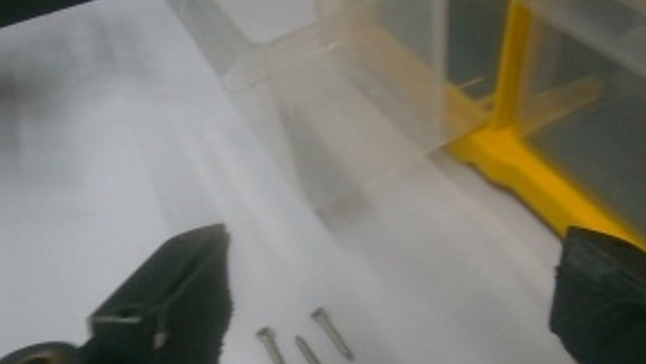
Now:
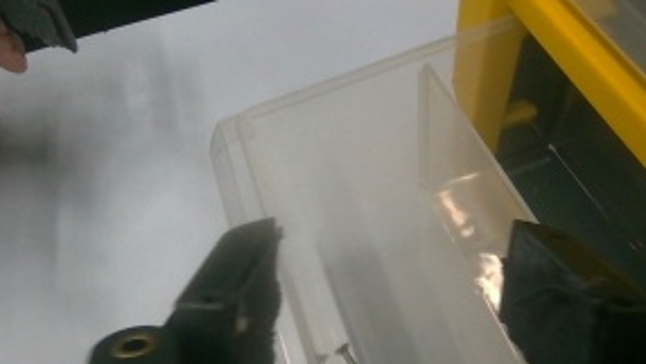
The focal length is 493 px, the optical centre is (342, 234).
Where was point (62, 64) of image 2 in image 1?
[5, 37]
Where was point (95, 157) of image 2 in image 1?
[49, 87]
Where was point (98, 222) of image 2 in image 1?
[57, 126]
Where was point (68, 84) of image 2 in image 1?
[17, 47]
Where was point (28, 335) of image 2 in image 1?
[1, 207]
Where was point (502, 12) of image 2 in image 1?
out of view
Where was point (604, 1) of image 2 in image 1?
out of view
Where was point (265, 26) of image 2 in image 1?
out of view
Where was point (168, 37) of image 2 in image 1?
[103, 6]
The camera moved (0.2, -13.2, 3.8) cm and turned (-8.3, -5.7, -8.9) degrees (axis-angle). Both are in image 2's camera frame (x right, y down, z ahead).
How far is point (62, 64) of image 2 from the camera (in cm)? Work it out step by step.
Match in image 1: (5, 37)
Lens distortion: small
Corrected for the turn = (5, 37) rotated by (8.3, 5.7, 8.9) degrees = (90, -85)
Shift in y = -85 - 64 = -149 px
Pixels from centre = -85 - 234 = -319 px
Depth = (focal length * move down - pixels from centre * move ahead) / shift = (493 * (-13.2) - (-319) * 3.8) / (-149) = (-6507.6 - (-1212.2)) / (-149) = -5295.4 / (-149) = 35.5 cm
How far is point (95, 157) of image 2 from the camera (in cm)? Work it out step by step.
Match in image 1: (49, 87)
Lens distortion: small
Corrected for the turn = (49, 87) rotated by (8.3, 5.7, 8.9) degrees = (128, -26)
Shift in y = -26 - 157 = -183 px
Pixels from centre = -26 - 234 = -260 px
Depth = (focal length * move down - pixels from centre * move ahead) / shift = (493 * (-13.2) - (-260) * 3.8) / (-183) = (-6507.6 - (-988)) / (-183) = -5519.6 / (-183) = 30.2 cm
